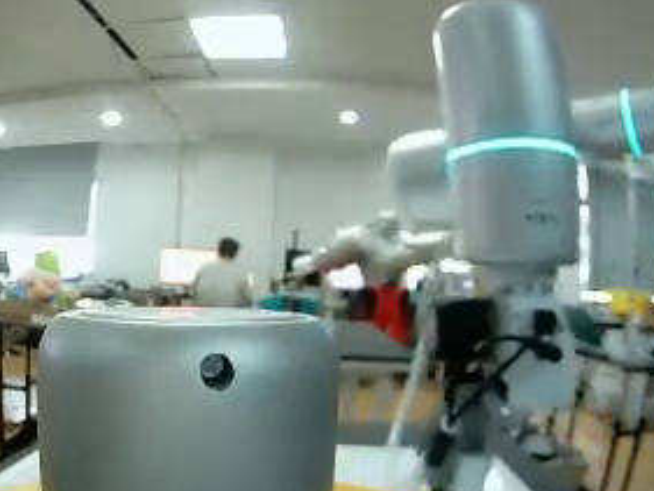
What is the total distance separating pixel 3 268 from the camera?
4.398 metres

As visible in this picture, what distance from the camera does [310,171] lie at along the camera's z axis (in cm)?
521.4

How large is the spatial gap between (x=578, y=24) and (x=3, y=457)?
164.35 inches

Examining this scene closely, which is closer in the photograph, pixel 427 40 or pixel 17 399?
pixel 17 399

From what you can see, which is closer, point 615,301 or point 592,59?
point 592,59

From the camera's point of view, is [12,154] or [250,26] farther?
[12,154]

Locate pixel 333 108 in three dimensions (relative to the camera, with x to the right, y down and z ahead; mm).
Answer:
(103, -1256, 4448)

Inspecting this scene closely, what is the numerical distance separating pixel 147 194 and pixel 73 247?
97.7 centimetres

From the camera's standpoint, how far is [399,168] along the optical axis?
1.435 feet

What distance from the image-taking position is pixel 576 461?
1843mm

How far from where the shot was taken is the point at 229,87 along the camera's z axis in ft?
12.909

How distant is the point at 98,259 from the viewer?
4.703 m

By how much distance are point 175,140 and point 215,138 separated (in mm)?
424

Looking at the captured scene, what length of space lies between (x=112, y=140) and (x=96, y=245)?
1162 millimetres

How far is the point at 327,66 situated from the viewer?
147.92 inches

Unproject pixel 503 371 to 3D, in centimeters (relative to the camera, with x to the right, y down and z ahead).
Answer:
(11.6, 7.6, 29.3)

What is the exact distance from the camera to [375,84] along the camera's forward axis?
4.043m
